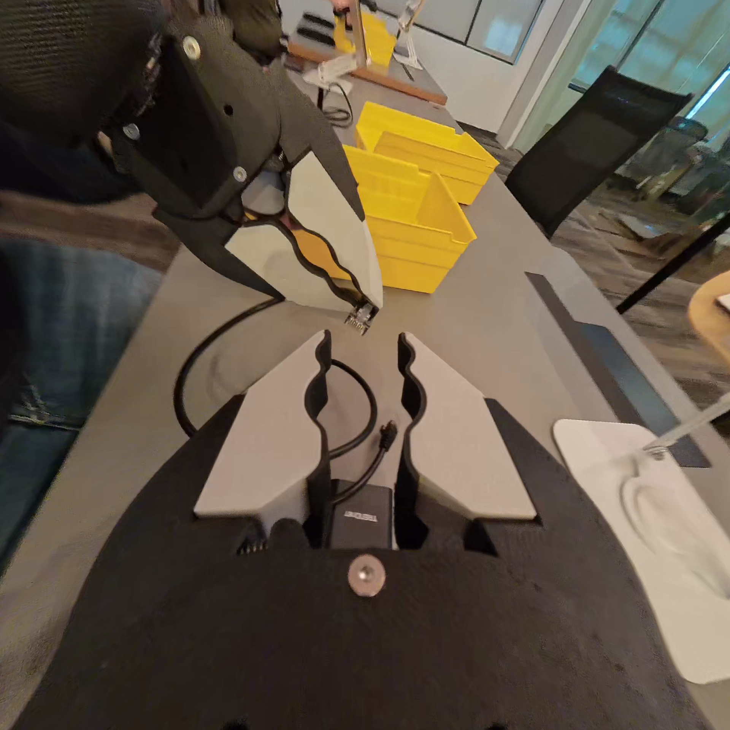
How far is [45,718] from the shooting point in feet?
0.128

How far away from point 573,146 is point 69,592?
5.169ft

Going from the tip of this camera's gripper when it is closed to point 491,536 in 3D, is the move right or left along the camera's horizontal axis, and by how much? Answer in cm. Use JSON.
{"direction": "right", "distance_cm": 2.4}

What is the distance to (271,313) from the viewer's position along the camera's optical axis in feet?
1.173

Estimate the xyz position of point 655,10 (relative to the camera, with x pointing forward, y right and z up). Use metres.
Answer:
(3.627, 3.442, 4.194)

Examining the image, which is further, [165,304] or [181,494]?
[165,304]

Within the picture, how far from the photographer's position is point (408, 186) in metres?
0.517

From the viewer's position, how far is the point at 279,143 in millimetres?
142

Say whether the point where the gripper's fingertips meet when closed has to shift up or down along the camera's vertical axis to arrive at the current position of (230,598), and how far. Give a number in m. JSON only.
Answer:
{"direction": "down", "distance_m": 0.050}

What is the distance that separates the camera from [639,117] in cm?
91.6

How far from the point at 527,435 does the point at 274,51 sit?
2150mm

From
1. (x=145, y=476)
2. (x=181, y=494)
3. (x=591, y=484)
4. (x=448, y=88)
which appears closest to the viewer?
(x=181, y=494)

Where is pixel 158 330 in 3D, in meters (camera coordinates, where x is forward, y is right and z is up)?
(0.303, -0.205, 0.034)

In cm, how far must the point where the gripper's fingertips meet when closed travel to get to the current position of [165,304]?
27.8

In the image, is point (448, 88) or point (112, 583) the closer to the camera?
point (112, 583)

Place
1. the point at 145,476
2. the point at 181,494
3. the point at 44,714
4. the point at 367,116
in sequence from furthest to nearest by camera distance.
the point at 367,116
the point at 145,476
the point at 181,494
the point at 44,714

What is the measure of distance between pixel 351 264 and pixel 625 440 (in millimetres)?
415

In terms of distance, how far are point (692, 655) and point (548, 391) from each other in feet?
0.833

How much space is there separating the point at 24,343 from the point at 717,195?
245.73 inches

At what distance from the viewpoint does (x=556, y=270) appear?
0.647 m

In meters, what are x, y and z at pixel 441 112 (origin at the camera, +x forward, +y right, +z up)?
(1.377, 0.343, 1.135)

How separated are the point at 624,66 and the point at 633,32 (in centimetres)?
31.6

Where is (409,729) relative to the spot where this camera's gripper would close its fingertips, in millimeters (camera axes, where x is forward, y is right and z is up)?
(-116, 5, -58)

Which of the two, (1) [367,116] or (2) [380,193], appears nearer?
(2) [380,193]

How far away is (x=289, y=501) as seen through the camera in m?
0.066

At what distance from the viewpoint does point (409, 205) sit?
0.540m

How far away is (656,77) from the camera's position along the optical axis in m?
4.113
